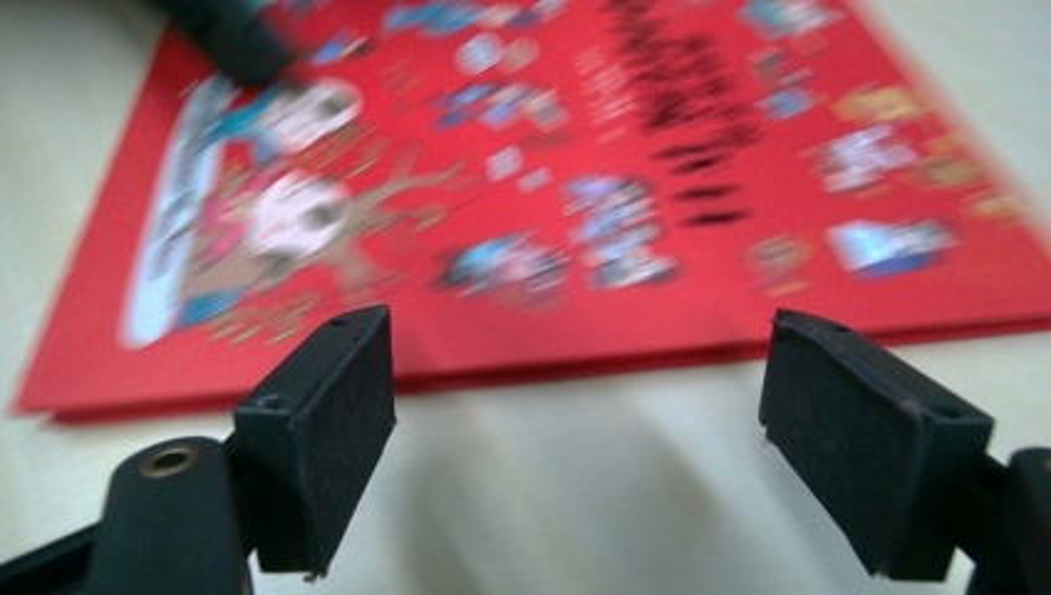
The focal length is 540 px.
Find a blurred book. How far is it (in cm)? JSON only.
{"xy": [558, 159], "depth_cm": 14.9}
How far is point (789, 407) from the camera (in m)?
0.084
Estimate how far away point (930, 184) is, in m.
0.153
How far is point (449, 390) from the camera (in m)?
0.121
